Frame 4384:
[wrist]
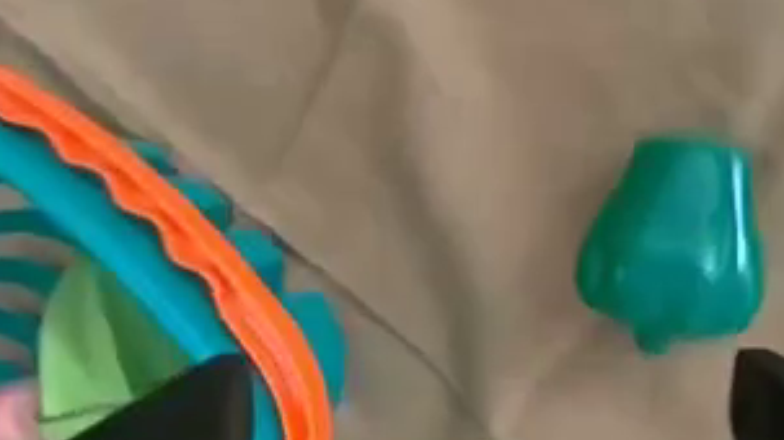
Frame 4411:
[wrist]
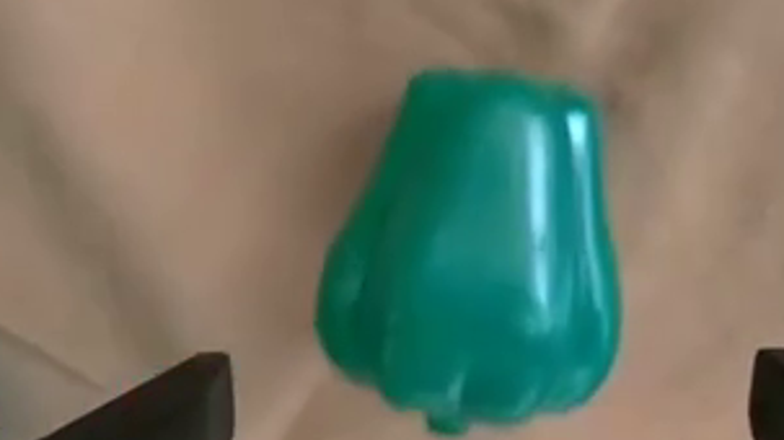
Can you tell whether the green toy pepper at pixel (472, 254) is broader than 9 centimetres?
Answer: No
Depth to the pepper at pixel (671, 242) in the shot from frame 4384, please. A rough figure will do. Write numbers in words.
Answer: Twenty centimetres
